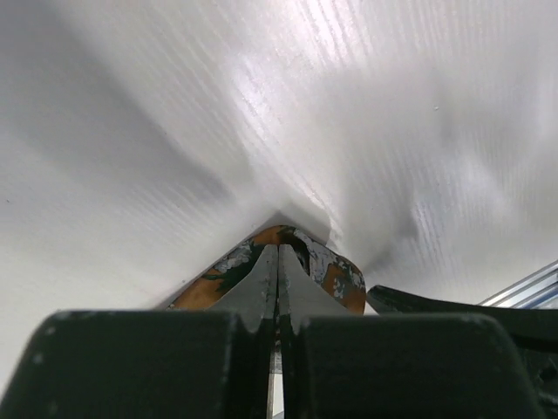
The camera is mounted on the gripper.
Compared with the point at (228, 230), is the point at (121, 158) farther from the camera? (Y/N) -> N
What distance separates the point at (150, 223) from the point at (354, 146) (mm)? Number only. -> 112
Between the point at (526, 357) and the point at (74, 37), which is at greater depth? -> point at (526, 357)
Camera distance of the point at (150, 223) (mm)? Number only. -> 171
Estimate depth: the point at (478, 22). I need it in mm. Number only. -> 155
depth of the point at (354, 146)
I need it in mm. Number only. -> 178
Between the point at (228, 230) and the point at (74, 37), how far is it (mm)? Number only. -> 110
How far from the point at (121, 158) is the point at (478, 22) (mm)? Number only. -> 173
